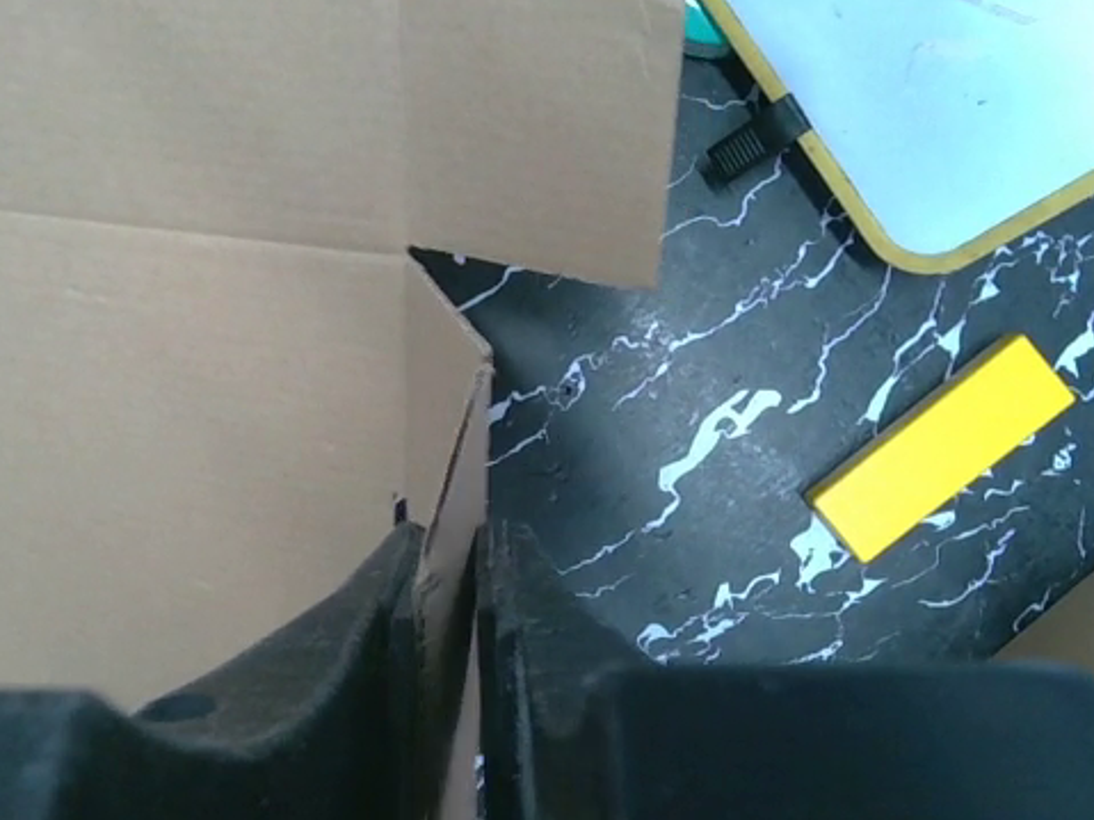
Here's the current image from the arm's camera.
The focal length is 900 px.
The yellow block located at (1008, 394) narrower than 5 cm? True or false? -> true
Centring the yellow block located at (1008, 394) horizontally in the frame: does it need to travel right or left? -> left
